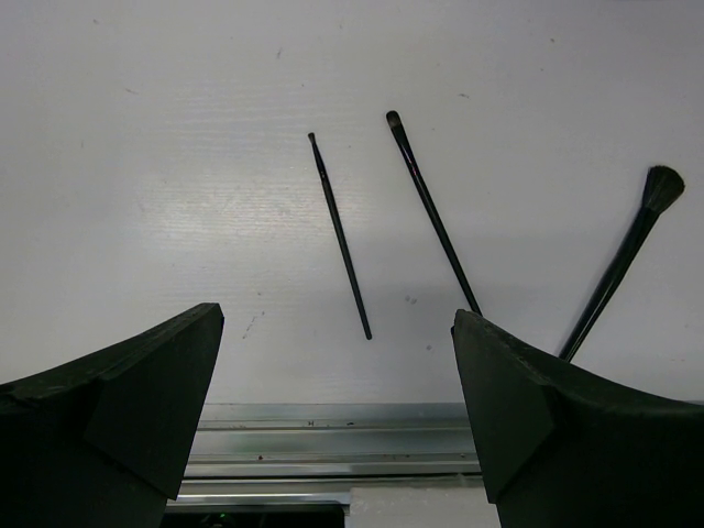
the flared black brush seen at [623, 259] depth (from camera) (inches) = 13
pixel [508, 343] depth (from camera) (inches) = 4
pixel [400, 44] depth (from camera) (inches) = 13
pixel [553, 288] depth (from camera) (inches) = 13
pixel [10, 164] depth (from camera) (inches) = 13
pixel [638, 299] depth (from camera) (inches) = 13
